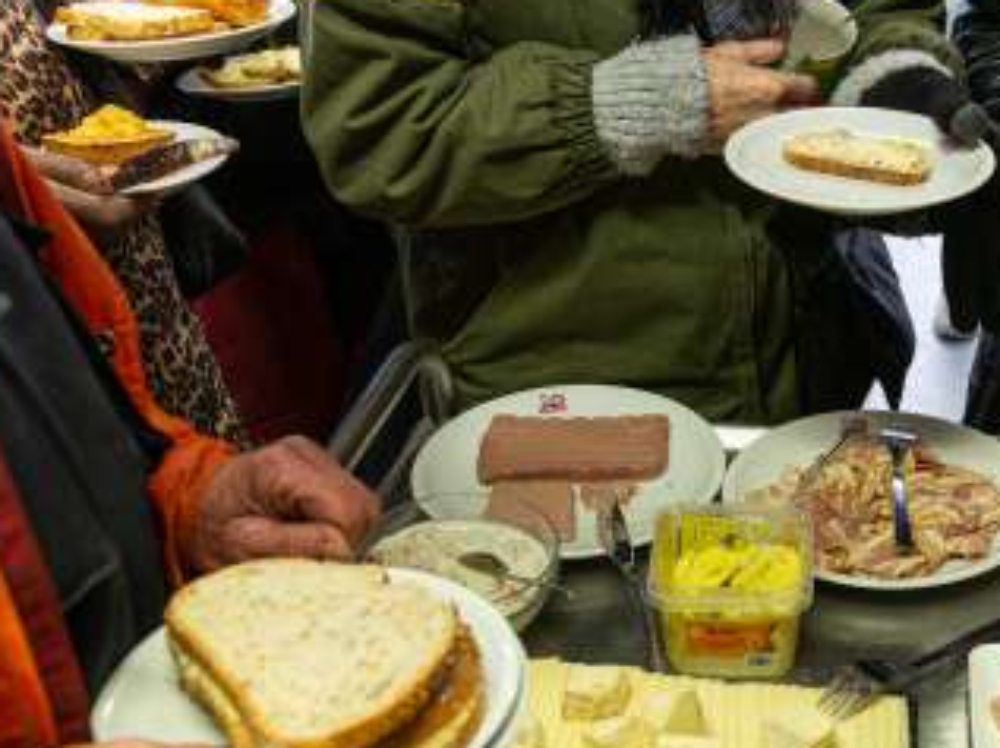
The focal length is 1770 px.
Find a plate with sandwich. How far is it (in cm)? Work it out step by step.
Location: (326, 692)
Edge pixels: (108, 683), (518, 705)
Apparent size = sqrt((518 - 108)^2 + (705 - 683)^2) = 411 px
Real size: about 20.7 cm
Distance from the camera = focal length * real size / apparent size = 1770 * 20.7 / 411 = 89.1 cm
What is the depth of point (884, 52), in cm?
141.7
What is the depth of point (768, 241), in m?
1.373
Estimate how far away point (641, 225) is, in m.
1.353
